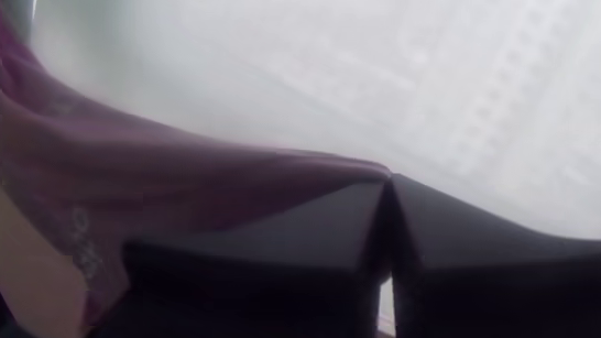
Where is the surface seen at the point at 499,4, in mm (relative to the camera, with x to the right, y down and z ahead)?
(262, -215, 418)

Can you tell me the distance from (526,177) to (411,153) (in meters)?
0.189

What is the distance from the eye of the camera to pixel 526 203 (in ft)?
1.725

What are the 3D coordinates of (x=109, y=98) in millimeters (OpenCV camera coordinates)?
(-505, -149, 885)

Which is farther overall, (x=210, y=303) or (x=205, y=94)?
(x=205, y=94)

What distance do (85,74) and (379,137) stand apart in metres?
0.821

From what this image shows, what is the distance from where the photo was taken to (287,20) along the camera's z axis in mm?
571

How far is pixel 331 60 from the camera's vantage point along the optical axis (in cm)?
56.7

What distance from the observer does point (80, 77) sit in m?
0.926

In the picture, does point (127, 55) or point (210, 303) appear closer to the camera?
point (210, 303)

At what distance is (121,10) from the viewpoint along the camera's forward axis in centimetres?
74.8

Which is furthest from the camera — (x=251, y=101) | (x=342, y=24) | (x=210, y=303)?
(x=251, y=101)

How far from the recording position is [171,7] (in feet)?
2.212

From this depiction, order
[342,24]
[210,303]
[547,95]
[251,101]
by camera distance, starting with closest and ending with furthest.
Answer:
[210,303]
[547,95]
[342,24]
[251,101]

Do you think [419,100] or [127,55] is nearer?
[419,100]

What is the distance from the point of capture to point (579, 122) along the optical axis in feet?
1.423

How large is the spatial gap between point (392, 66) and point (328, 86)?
0.110m

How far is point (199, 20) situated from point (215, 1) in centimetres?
5.2

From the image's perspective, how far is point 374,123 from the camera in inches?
22.97

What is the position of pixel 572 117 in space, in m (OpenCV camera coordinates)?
(0.384, -0.058, 0.435)

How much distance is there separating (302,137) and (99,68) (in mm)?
603

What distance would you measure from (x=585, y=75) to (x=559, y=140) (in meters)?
0.106

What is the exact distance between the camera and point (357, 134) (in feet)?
1.989
